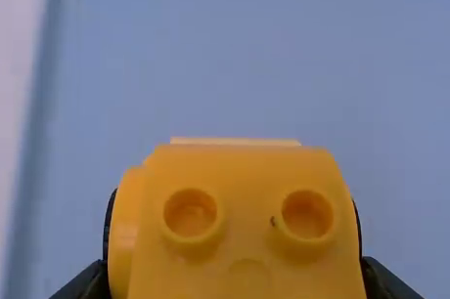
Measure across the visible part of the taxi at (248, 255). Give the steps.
Physical span ≈ 4.9 cm
Opposite edges: (108, 255), (360, 255)
Apparent span = 360 - 108 = 252 px
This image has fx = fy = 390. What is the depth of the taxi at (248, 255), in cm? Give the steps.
Distance = focal length × physical span / apparent span = 390 × 4.9 / 252 = 7.6 cm
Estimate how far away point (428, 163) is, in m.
0.20
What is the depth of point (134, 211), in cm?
7.8
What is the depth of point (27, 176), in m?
0.17
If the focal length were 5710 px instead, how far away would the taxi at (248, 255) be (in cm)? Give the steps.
Distance = focal length × physical span / apparent span = 5710 × 4.9 / 252 = 111.0 cm
